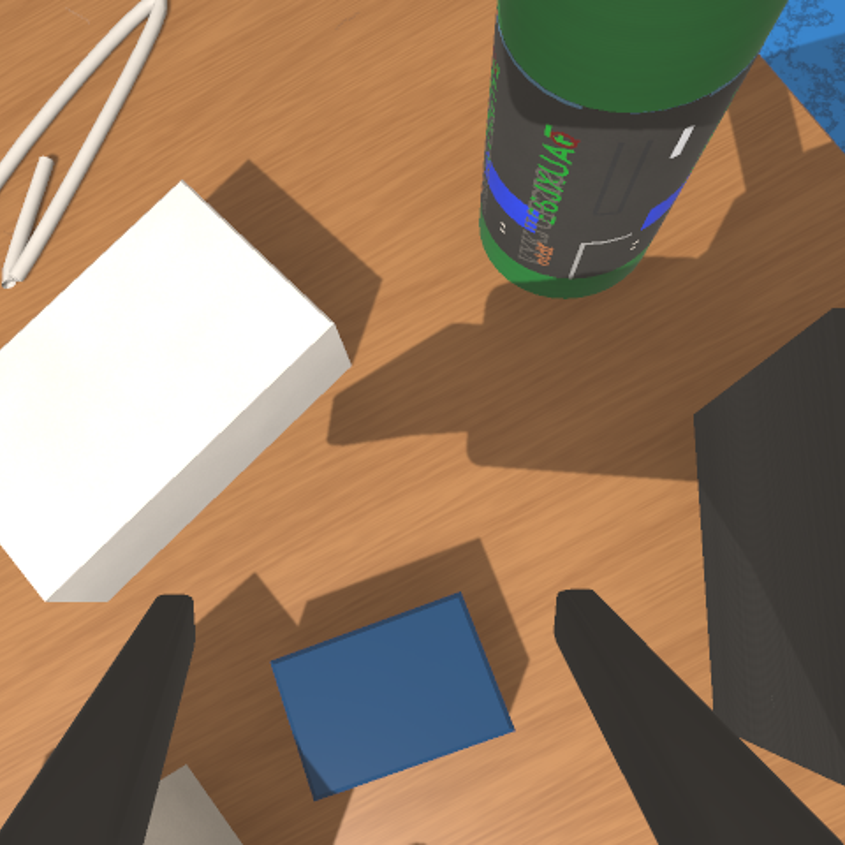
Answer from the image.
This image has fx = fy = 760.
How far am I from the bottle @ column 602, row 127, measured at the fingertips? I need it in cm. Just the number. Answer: 10.4
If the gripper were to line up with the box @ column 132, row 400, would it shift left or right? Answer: left
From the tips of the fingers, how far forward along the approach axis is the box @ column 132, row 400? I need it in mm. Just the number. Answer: 67
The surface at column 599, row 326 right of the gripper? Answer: Yes.
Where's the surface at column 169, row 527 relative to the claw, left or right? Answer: left
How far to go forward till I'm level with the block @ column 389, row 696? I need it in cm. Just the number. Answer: 3.3
